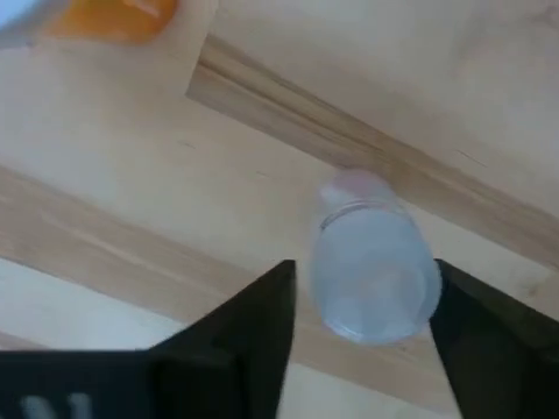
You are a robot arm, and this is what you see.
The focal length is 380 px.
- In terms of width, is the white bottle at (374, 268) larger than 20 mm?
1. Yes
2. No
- 1. Yes
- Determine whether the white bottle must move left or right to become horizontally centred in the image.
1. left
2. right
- 1. left
